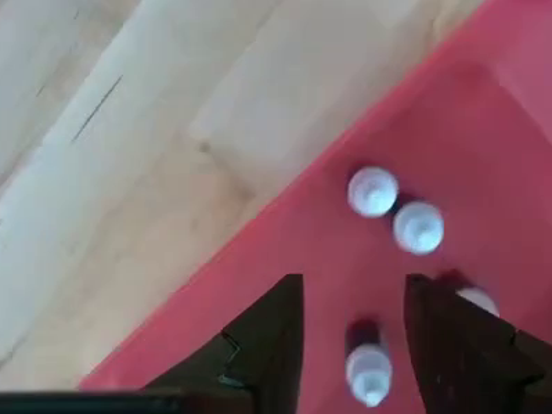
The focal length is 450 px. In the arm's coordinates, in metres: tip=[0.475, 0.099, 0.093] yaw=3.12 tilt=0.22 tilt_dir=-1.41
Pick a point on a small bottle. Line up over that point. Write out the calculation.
Small bottle: pixel (372, 187)
Going straight down, the gripper lands at: (352, 233)
Error right in the picture ≈ 0.006 m
Error up in the picture ≈ 0.024 m
Picture right, in the arm's axes = (cos(yaw), sin(yaw)) = (cos(3.12), sin(3.12)) = (-1.000, 0.022)
Picture up, in the arm's axes = (-sin(yaw), cos(yaw)) = (-0.022, -1.000)
Move = error right × picture right + error up × picture up = 0.006 × (-1.000, 0.022) + 0.024 × (-0.022, -1.000) = (-0.007, -0.024) m
Target = tip + move = (0.475, 0.099) + (-0.007, -0.024) = (0.468, 0.075) m
Distance to move = √((-0.007)² + (-0.024)²) = 0.025 m
Lined up to begin with (within 0.02 m)? 0.025 ≥ 0.02, so no
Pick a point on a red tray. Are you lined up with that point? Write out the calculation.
Red tray: pixel (530, 132)
Going straight down, the gripper lands at: (352, 233)
Error right in the picture ≈ 0.077 m
Error up in the picture ≈ 0.046 m
Picture right, in the arm's axes = (cos(yaw), sin(yaw)) = (cos(3.12), sin(3.12)) = (-1.000, 0.022)
Picture up, in the arm's axes = (-sin(yaw), cos(yaw)) = (-0.022, -1.000)
Move = error right × picture right + error up × picture up = 0.077 × (-1.000, 0.022) + 0.046 × (-0.022, -1.000) = (-0.078, -0.044) m
Target = tip + move = (0.475, 0.099) + (-0.078, -0.044) = (0.397, 0.055) m
Distance to move = √((-0.078)² + (-0.044)²) = 0.090 m
Lined up (within 0.02 m)? 0.090 ≥ 0.02, so no
